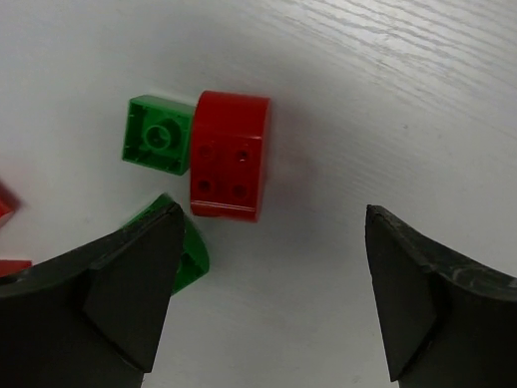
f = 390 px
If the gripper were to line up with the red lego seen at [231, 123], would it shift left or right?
left
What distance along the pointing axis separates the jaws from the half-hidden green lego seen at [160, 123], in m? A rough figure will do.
0.06m
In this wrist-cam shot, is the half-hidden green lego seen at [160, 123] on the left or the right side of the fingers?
left
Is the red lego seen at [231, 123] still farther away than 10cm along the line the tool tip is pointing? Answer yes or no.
no
